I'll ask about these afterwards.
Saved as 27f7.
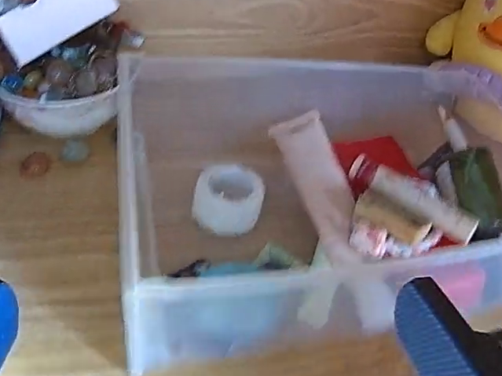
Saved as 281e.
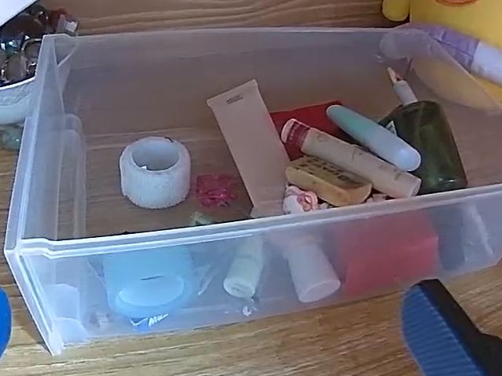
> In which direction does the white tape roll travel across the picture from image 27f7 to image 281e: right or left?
Left
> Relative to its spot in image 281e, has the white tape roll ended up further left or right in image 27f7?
Right
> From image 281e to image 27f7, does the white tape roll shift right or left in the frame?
Right
